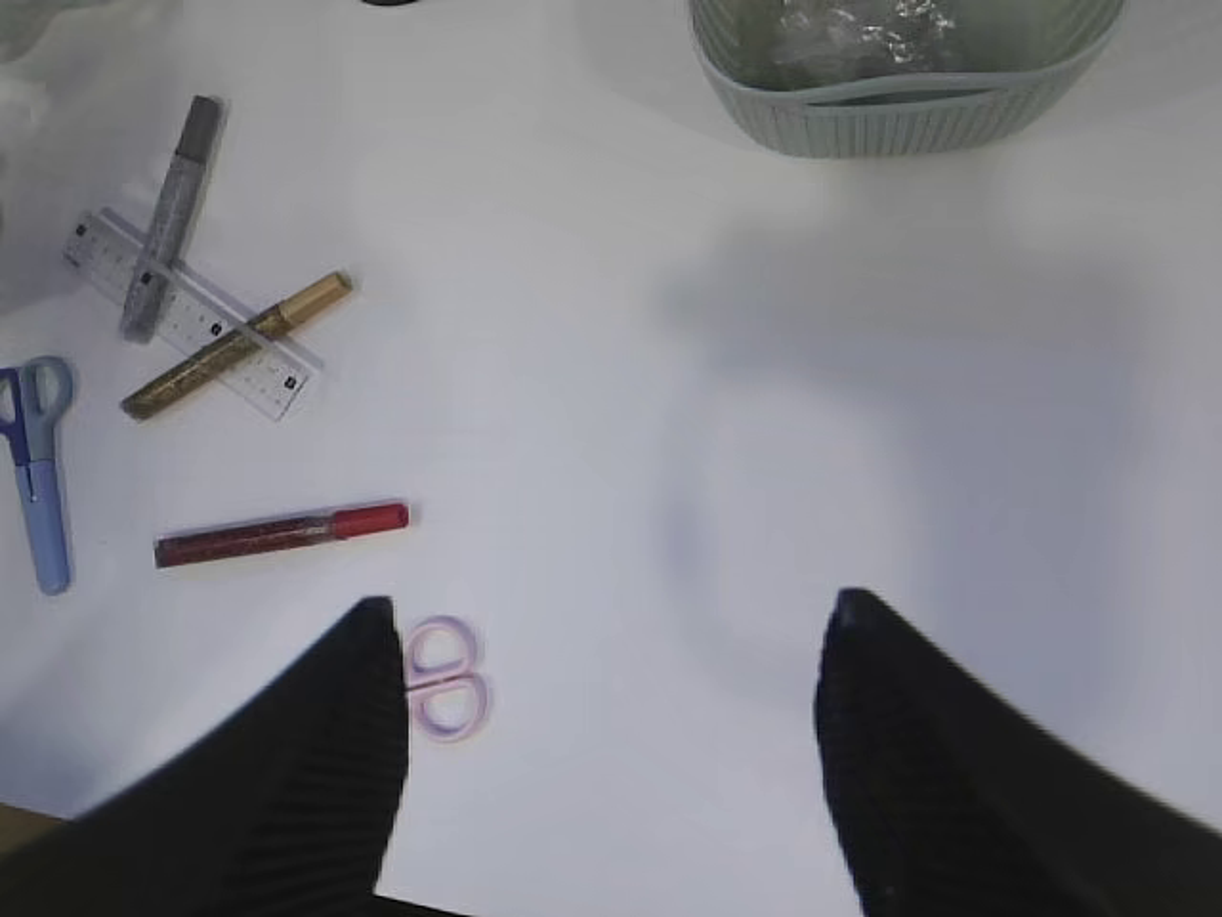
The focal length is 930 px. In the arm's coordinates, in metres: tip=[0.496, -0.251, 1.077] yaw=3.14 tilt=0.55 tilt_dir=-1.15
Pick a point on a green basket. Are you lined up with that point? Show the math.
Green basket: at (1028, 48)
Where the gripper would land: (759, 526)
Offset right in the picture ≈ 0.111 m
Offset up in the picture ≈ 0.192 m
Picture right, in the arm's axes = (cos(yaw), sin(yaw)) = (cos(3.14), sin(3.14)) = (-1.000, 0.002)
Picture up, in the arm's axes = (-sin(yaw), cos(yaw)) = (-0.002, -1.000)
Move = offset right · picture right + offset up · picture up = 0.111 · (-1.000, 0.002) + 0.192 · (-0.002, -1.000) = (-0.111, -0.192) m
Goal = tip + move = (0.496, -0.251) + (-0.111, -0.192) = (0.385, -0.443) m
Length of the move = √((-0.111)² + (-0.192)²) = 0.222 m
Lined up (within 0.02 m)? 0.222 ≥ 0.02, so no
